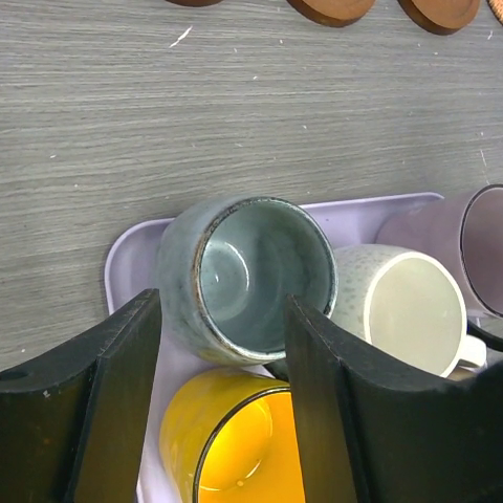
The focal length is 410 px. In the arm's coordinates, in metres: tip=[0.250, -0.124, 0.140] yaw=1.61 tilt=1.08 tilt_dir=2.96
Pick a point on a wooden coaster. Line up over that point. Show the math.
Wooden coaster: at (439, 16)
Where the gripper would land: (186, 303)
Offset right in the picture ≈ 0.258 m
Offset up in the picture ≈ 0.275 m
Picture right, in the arm's axes = (cos(yaw), sin(yaw)) = (cos(1.61), sin(1.61)) = (-0.039, 0.999)
Picture up, in the arm's axes = (-sin(yaw), cos(yaw)) = (-0.999, -0.039)
Move = offset right · picture right + offset up · picture up = 0.258 · (-0.039, 0.999) + 0.275 · (-0.999, -0.039) = (-0.285, 0.247) m
New position = tip + move = (0.250, -0.124) + (-0.285, 0.247) = (-0.035, 0.123) m
Length of the move = √((-0.285)² + 0.247²) = 0.377 m
Lined up before moving (within 0.02 m)? 0.377 ≥ 0.02, so no
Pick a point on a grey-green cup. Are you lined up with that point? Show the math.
Grey-green cup: at (234, 254)
Where the gripper would land: (186, 303)
Offset right in the picture ≈ 0.052 m
Offset up in the picture ≈ 0.036 m
Picture right, in the arm's axes = (cos(yaw), sin(yaw)) = (cos(1.61), sin(1.61)) = (-0.039, 0.999)
Picture up, in the arm's axes = (-sin(yaw), cos(yaw)) = (-0.999, -0.039)
Move = offset right · picture right + offset up · picture up = 0.052 · (-0.039, 0.999) + 0.036 · (-0.999, -0.039) = (-0.038, 0.051) m
New position = tip + move = (0.250, -0.124) + (-0.038, 0.051) = (0.212, -0.073) m
Length of the move = √((-0.038)² + 0.051²) = 0.064 m
Lined up (within 0.02 m)? 0.064 ≥ 0.02, so no
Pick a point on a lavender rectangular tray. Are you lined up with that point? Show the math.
Lavender rectangular tray: at (350, 222)
Where the gripper would land: (186, 303)
Offset right in the picture ≈ 0.158 m
Offset up in the picture ≈ 0.070 m
Picture right, in the arm's axes = (cos(yaw), sin(yaw)) = (cos(1.61), sin(1.61)) = (-0.039, 0.999)
Picture up, in the arm's axes = (-sin(yaw), cos(yaw)) = (-0.999, -0.039)
Move = offset right · picture right + offset up · picture up = 0.158 · (-0.039, 0.999) + 0.070 · (-0.999, -0.039) = (-0.076, 0.155) m
New position = tip + move = (0.250, -0.124) + (-0.076, 0.155) = (0.174, 0.031) m
Length of the move = √((-0.076)² + 0.155²) = 0.173 m
Lined up (within 0.02 m)? 0.173 ≥ 0.02, so no
